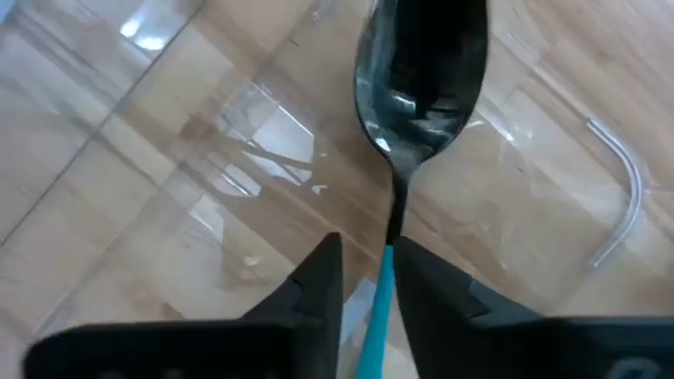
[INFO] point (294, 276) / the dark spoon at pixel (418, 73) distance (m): 0.072
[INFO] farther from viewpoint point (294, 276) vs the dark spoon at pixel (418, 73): dark spoon at pixel (418, 73)
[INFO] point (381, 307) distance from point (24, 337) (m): 0.144
